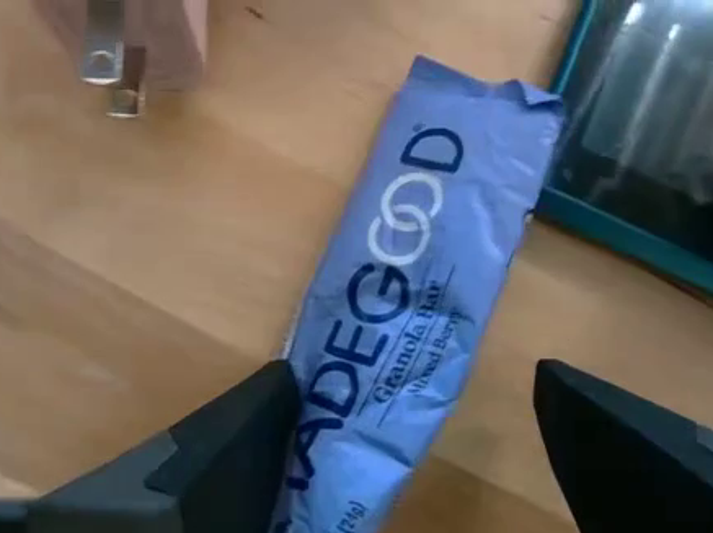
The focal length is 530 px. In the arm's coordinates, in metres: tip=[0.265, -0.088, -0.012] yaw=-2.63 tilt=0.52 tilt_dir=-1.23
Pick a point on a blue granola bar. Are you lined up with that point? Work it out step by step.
Blue granola bar: pixel (400, 294)
Where the gripper would land: (418, 385)
Offset right in the picture ≈ -0.006 m
Offset up in the picture ≈ 0.017 m
Picture right, in the arm's axes = (cos(yaw), sin(yaw)) = (cos(-2.63), sin(-2.63)) = (-0.872, -0.490)
Picture up, in the arm's axes = (-sin(yaw), cos(yaw)) = (0.490, -0.872)
Move = offset right × picture right + offset up × picture up = -0.006 × (-0.872, -0.490) + 0.017 × (0.490, -0.872) = (0.014, -0.012) m
New position = tip + move = (0.265, -0.088) + (0.014, -0.012) = (0.279, -0.100) m
Distance to move = √(0.014² + (-0.012)²) = 0.018 m
Lined up (within 0.02 m)? 0.018 < 0.02, so yes
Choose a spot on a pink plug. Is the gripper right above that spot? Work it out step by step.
Pink plug: pixel (147, 39)
Where the gripper would land: (418, 385)
Offset right in the picture ≈ -0.055 m
Offset up in the picture ≈ 0.067 m
Picture right, in the arm's axes = (cos(yaw), sin(yaw)) = (cos(-2.63), sin(-2.63)) = (-0.872, -0.490)
Picture up, in the arm's axes = (-sin(yaw), cos(yaw)) = (0.490, -0.872)
Move = offset right × picture right + offset up × picture up = -0.055 × (-0.872, -0.490) + 0.067 × (0.490, -0.872) = (0.081, -0.031) m
New position = tip + move = (0.265, -0.088) + (0.081, -0.031) = (0.346, -0.119) m
Distance to move = √(0.081² + (-0.031)²) = 0.087 m
Lined up (within 0.02 m)? 0.087 ≥ 0.02, so no
